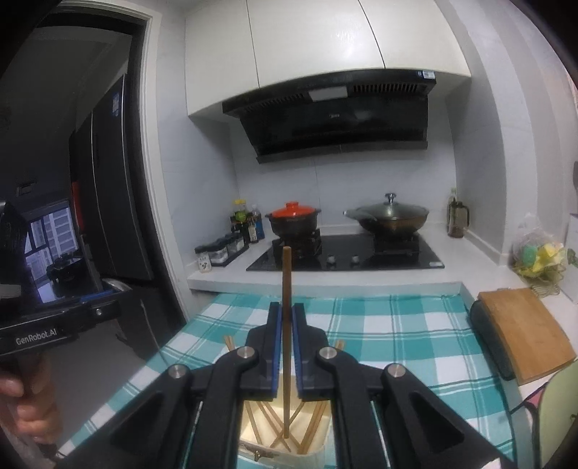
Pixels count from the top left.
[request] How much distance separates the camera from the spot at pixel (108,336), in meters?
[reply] 1.653
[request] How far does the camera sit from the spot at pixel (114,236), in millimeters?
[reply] 925
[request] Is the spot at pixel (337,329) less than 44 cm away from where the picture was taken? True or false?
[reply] false
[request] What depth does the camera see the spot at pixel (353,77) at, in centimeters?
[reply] 60.2
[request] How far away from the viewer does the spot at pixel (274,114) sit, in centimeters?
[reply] 88.7
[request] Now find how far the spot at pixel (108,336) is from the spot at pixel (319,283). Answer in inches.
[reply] 91.9
